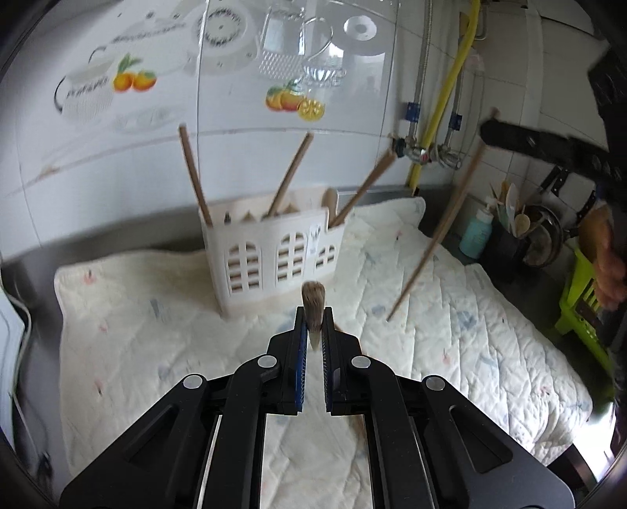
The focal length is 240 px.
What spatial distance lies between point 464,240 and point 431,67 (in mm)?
421

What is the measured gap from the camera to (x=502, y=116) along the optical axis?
15.87 inches

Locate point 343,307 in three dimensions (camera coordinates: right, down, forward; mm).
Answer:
(40, 80, 346)

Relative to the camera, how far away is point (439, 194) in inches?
22.53

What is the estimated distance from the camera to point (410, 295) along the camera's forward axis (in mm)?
378

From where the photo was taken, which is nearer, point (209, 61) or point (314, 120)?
point (209, 61)

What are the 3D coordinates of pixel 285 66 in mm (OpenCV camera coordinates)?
(-45, -269, 271)

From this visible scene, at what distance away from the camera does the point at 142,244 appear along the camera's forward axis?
29.1 cm

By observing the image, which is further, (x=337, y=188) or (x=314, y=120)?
(x=337, y=188)

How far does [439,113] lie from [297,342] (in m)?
0.525

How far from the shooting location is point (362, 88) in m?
0.342

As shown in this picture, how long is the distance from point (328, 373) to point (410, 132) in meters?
0.467

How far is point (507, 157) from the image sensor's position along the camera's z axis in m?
0.432

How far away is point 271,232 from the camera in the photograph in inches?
10.30

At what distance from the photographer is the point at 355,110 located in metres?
0.362

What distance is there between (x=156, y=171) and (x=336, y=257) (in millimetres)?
297

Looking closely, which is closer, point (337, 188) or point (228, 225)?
point (228, 225)

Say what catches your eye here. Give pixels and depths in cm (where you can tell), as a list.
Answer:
- teal bottle (475,231): 48.9 cm
- padded white cloth (156,333): 25.8 cm
- wooden chopstick (313,309)
- white plastic holder (270,255): 27.9 cm
